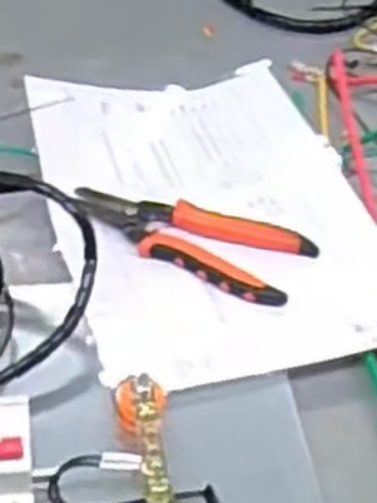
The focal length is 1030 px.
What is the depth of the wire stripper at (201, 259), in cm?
70.8
